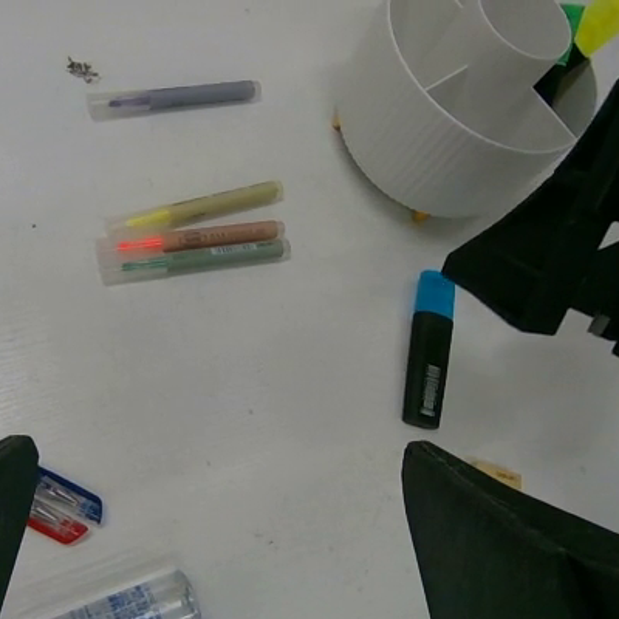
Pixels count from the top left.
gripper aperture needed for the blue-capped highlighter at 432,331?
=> Best guess: 2.5 cm.
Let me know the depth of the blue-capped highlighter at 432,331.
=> It's about 37.9 cm away.
